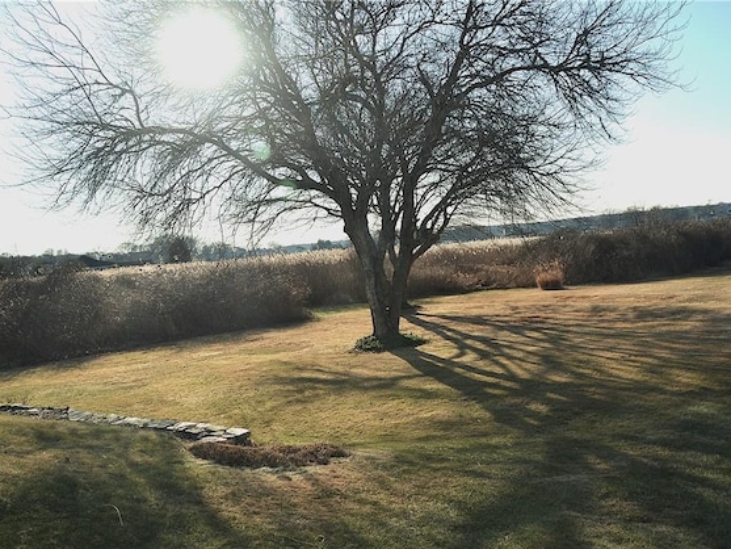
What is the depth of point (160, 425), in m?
7.672
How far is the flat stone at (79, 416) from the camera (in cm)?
819.9
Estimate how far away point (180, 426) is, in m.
7.547
